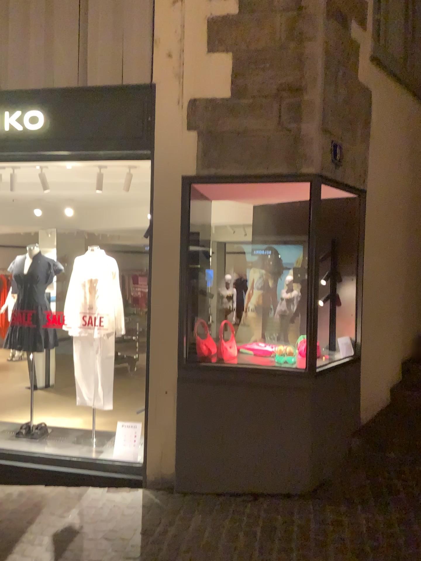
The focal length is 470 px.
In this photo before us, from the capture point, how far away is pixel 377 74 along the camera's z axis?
13.8 ft

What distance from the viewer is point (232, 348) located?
3732mm

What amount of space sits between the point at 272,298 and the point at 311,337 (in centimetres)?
140

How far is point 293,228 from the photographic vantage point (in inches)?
177

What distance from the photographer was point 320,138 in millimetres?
3354

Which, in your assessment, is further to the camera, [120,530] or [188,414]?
[188,414]

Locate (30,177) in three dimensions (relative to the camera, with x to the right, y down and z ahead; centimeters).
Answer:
(-156, -84, 408)

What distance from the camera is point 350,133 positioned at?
380cm

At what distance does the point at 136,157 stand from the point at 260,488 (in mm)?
2639

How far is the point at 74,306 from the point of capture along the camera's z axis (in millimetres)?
4070

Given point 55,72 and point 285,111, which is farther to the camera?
point 55,72

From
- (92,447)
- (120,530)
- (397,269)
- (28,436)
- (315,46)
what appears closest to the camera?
(120,530)

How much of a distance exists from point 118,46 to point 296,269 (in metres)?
2.48

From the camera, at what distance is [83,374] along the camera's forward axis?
4.21m

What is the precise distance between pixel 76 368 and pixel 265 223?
7.59ft

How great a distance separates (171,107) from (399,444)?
10.6 feet

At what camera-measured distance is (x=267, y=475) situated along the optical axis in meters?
3.37

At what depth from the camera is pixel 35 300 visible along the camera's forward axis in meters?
4.09

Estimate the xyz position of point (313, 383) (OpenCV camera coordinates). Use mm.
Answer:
(761, 800, 3428)

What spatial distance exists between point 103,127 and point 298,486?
120 inches

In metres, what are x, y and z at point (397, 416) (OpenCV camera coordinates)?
(1.70, 1.29, 4.24)

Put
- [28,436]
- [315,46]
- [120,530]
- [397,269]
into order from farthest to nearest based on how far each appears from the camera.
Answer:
[397,269]
[28,436]
[315,46]
[120,530]

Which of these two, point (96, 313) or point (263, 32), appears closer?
point (263, 32)
